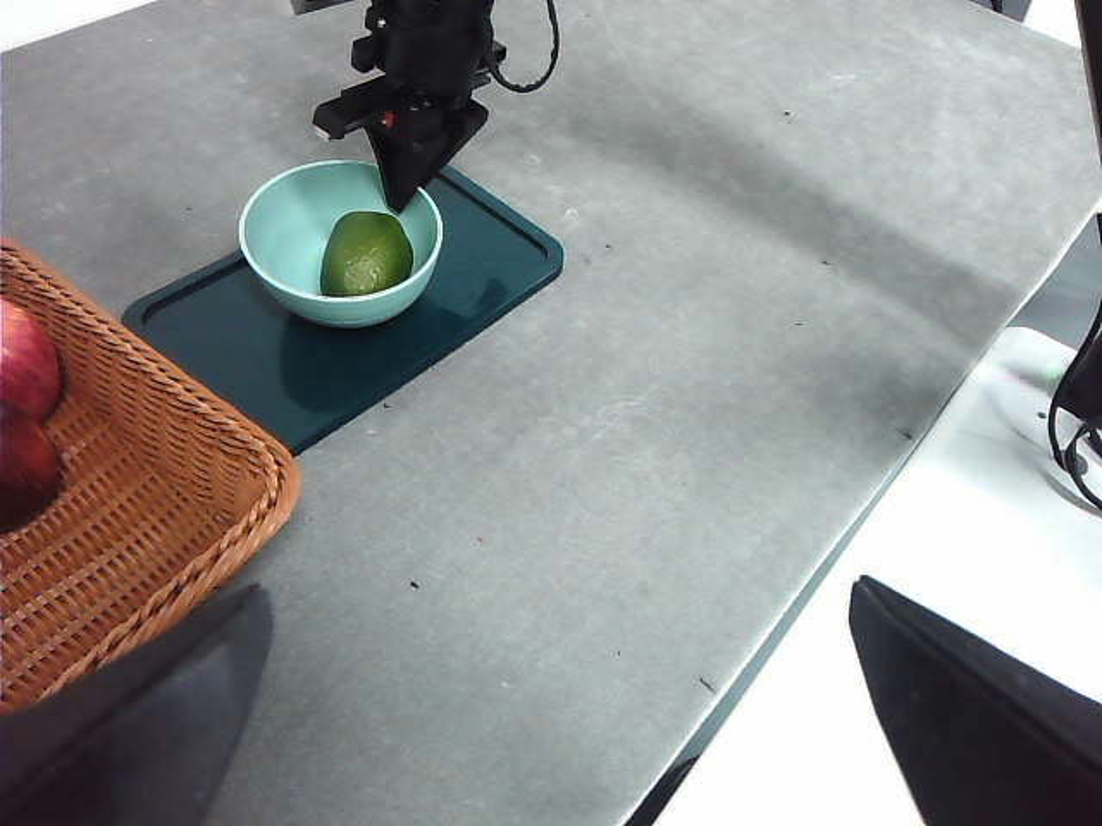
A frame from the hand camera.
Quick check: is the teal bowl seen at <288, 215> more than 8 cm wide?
Yes.
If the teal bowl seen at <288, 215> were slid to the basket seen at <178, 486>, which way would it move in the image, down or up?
down
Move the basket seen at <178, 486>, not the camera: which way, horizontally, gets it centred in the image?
right
